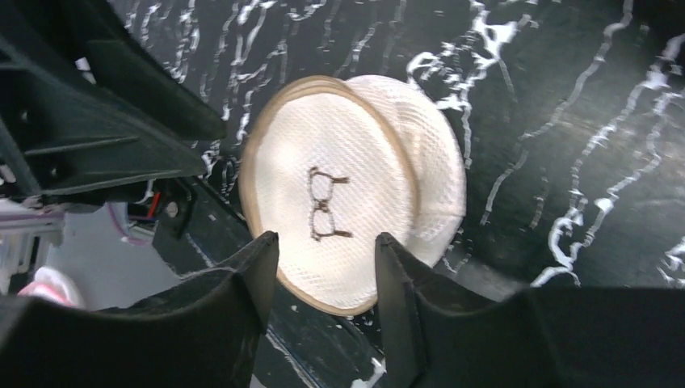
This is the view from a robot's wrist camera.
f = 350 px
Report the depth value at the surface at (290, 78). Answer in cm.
Its depth is about 33.0 cm.

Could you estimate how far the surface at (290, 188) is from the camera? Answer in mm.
The depth is 276 mm.

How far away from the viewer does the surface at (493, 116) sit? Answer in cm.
22.9 cm, roughly.

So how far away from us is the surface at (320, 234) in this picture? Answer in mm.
Looks like 263 mm.

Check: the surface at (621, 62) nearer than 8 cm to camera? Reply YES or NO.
NO

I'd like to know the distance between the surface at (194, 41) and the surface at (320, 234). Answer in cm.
It comes to 31.0 cm.

